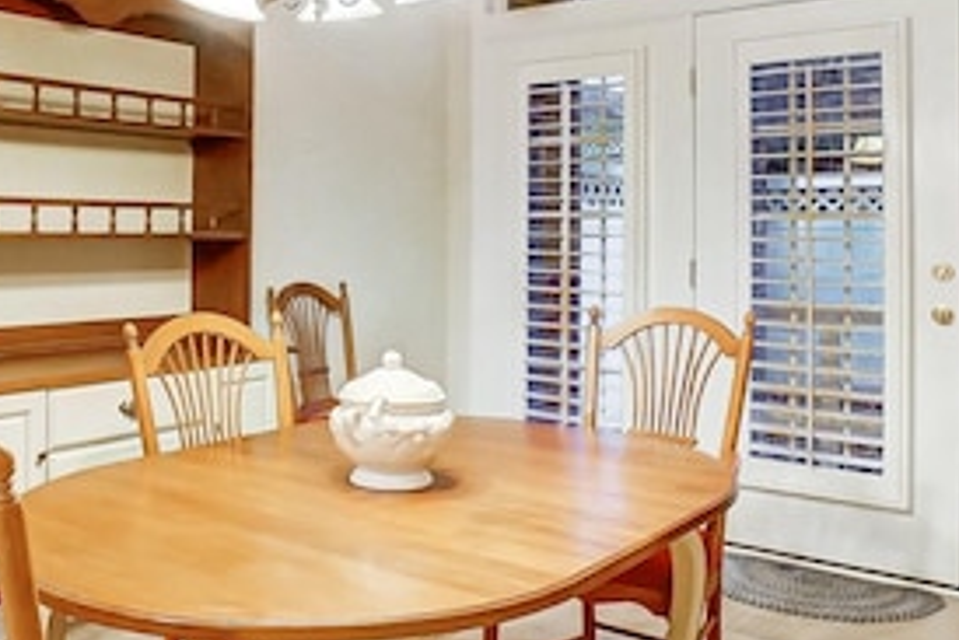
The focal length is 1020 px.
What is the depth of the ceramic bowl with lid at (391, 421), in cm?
177.9
